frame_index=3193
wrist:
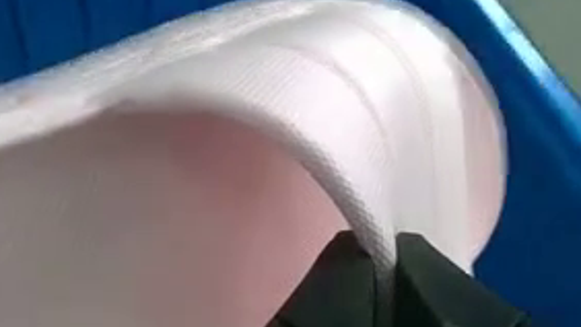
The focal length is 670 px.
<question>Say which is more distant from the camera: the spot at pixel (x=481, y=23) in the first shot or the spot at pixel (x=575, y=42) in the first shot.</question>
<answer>spot at pixel (x=575, y=42) in the first shot</answer>
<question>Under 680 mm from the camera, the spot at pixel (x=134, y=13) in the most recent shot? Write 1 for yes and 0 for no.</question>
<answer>1</answer>
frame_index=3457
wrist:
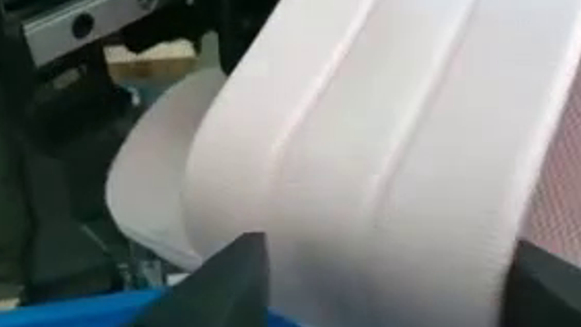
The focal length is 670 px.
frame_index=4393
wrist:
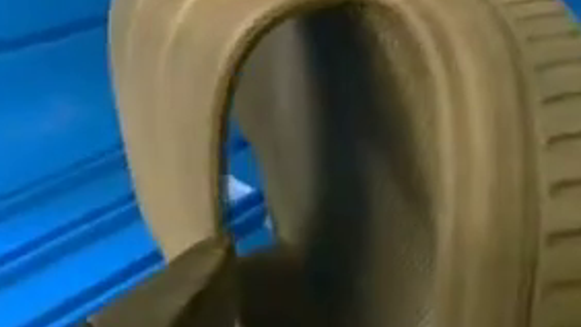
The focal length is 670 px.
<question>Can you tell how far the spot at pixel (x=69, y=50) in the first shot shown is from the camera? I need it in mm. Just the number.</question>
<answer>357</answer>
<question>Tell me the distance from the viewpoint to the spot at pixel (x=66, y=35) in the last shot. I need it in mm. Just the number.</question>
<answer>222</answer>
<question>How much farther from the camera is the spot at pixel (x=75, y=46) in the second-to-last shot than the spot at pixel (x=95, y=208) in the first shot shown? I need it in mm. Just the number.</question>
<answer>25</answer>
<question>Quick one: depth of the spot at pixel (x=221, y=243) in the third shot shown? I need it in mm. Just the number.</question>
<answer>99</answer>
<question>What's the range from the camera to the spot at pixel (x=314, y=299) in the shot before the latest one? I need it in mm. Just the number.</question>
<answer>119</answer>
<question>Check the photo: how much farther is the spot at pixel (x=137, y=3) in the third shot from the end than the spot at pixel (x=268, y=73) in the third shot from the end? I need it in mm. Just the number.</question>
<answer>229</answer>
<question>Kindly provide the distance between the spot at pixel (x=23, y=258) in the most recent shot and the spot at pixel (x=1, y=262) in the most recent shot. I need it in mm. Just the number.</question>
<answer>6</answer>
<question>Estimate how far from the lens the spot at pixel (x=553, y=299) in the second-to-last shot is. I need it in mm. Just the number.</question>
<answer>83</answer>
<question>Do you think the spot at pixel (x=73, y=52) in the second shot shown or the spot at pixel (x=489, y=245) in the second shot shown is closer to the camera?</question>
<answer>spot at pixel (x=489, y=245) in the second shot shown</answer>
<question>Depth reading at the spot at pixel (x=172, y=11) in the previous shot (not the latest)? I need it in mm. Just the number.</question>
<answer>193</answer>
